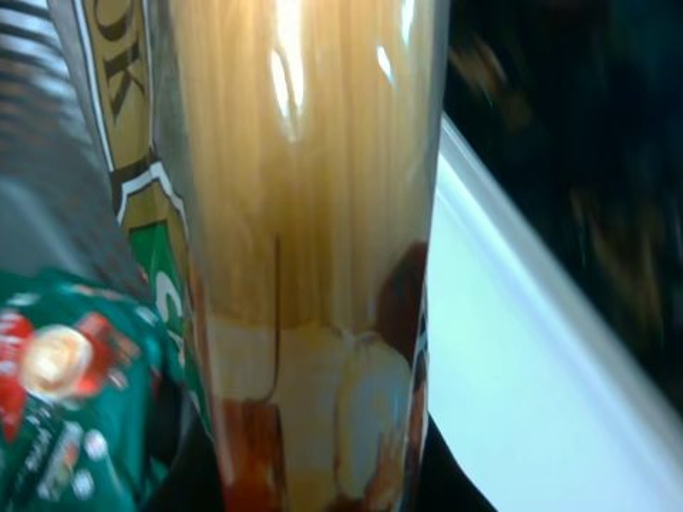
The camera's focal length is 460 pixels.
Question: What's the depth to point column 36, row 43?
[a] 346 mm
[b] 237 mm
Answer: [a]

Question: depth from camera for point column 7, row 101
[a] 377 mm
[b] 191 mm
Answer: [a]

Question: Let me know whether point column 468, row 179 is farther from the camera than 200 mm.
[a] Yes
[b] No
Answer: [a]

